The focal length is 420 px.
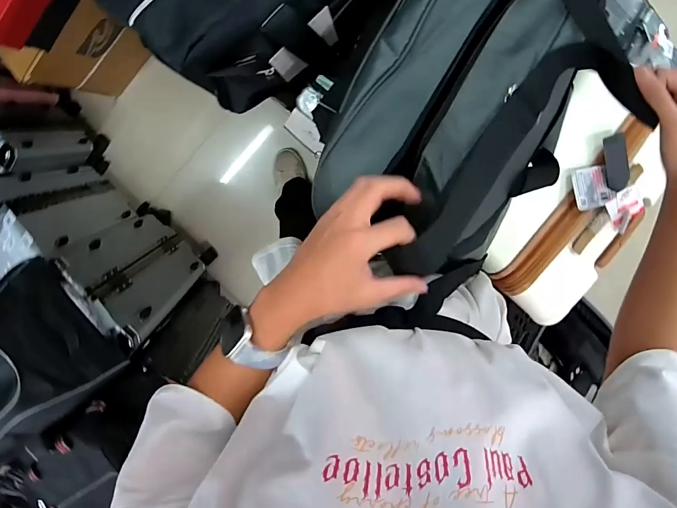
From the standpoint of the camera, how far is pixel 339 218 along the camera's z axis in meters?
0.341

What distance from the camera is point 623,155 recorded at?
59.3cm

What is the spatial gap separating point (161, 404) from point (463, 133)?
1.259 ft

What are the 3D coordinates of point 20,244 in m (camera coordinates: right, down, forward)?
(-0.680, 0.009, 0.703)

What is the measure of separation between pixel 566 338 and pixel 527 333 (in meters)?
0.110

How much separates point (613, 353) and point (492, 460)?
245 millimetres

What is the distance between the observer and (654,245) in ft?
1.061

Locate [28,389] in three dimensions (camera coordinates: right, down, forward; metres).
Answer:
(-0.467, 0.226, 0.481)

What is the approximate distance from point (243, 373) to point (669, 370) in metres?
0.399

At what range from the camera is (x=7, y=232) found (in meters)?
0.693

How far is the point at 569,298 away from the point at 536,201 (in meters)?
0.189

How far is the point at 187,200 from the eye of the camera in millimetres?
1337

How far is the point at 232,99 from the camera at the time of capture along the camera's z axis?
590 millimetres

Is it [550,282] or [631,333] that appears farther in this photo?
[550,282]

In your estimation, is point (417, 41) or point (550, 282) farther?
point (550, 282)

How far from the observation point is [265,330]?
35.6 centimetres

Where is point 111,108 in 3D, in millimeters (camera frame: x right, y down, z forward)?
(-787, -471, 1211)

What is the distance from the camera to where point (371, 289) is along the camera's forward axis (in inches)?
13.35

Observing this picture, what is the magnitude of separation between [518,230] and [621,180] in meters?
0.214

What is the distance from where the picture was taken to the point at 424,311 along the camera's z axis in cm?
40.5
